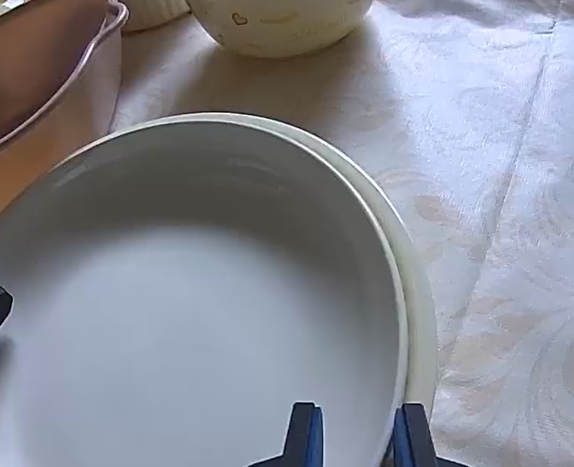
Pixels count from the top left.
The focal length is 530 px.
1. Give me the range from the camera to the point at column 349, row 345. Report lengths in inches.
5.7 inches
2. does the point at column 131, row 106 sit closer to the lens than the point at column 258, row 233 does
nope
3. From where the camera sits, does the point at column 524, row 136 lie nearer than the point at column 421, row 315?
nope
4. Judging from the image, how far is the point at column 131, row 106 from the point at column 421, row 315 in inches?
8.3 inches
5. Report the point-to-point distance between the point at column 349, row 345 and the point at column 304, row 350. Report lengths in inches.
0.6 inches
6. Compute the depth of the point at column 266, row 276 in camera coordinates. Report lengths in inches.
6.7 inches
